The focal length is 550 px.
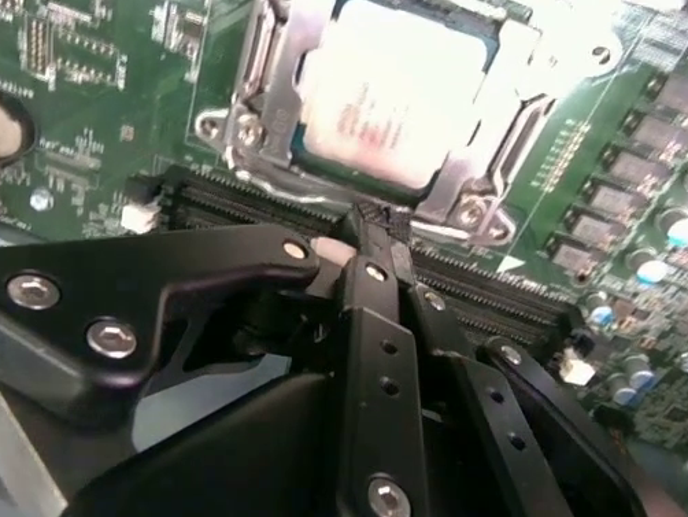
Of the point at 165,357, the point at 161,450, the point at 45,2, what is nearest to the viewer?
the point at 161,450

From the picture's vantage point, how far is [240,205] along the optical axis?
0.175m

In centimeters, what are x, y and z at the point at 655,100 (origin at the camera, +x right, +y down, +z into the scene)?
(7.9, -4.0, 13.9)

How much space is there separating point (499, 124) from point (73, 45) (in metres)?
0.123

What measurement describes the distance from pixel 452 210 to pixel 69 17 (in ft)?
0.404

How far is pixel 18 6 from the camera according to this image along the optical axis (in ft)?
0.498

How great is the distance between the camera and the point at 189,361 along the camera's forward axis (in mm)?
99

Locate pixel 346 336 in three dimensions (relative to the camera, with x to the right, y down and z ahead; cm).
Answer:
(0.0, 1.3, 9.1)

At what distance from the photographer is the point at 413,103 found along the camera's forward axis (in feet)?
0.477

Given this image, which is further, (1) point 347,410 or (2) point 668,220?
(2) point 668,220

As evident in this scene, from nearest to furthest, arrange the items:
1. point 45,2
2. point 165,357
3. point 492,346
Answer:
point 165,357
point 492,346
point 45,2

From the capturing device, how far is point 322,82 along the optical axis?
0.478 feet

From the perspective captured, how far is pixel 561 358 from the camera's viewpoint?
0.177m

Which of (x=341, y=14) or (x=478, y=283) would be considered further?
(x=478, y=283)

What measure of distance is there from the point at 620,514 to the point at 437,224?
0.318ft

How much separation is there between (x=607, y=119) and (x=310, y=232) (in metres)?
0.092

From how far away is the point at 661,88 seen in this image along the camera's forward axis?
138 mm

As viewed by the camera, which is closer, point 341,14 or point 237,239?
point 237,239

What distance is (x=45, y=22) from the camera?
0.503 feet

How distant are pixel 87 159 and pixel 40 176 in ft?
0.066

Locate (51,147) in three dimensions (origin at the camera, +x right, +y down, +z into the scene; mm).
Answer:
(-95, -36, 174)

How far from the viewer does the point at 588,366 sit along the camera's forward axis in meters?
0.173

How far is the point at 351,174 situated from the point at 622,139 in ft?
0.246
